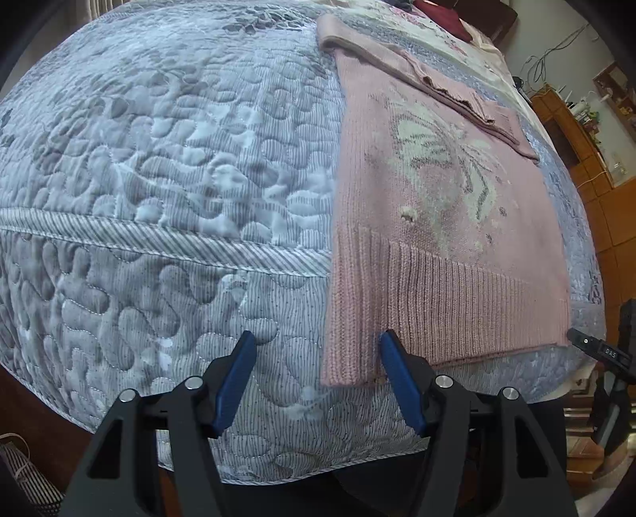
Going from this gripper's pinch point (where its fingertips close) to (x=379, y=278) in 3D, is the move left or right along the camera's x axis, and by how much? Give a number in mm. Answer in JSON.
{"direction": "right", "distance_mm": 33}

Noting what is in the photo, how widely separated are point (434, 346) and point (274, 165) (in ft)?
0.514

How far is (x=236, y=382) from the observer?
0.083 metres

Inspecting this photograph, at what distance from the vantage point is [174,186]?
0.388 ft

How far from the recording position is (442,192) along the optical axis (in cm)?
17.5

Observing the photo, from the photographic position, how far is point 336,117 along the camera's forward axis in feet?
0.587

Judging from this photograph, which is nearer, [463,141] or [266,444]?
[266,444]

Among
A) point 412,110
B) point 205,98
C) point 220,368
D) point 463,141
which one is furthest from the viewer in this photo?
point 463,141

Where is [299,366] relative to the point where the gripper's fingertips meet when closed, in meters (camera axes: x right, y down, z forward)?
(-0.009, 0.016, -0.009)

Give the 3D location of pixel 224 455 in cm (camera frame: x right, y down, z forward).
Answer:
(-4.9, 9.8, 9.5)

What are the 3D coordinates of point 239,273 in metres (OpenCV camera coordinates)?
(-0.042, 0.002, 0.127)

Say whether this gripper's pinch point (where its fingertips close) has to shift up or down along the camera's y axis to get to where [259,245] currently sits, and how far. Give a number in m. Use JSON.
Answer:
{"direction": "up", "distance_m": 0.049}

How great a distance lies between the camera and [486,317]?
0.165m

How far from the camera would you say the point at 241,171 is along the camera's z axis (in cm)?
13.6

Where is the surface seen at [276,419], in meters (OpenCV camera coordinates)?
(-0.022, 0.078, 0.109)

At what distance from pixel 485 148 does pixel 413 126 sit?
0.179 meters

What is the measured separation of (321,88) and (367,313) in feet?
0.691

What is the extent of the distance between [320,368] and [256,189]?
109mm

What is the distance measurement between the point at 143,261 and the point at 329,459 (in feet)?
0.509

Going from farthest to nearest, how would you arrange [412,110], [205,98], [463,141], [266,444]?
[463,141]
[412,110]
[205,98]
[266,444]

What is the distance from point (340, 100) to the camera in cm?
19.2

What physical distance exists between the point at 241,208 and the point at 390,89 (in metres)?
0.230

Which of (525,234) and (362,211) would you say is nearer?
(362,211)

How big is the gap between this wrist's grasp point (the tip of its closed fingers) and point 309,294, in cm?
2.2

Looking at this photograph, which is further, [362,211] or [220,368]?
[362,211]

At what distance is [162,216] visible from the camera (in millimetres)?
114

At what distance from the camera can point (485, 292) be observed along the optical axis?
16.9 cm
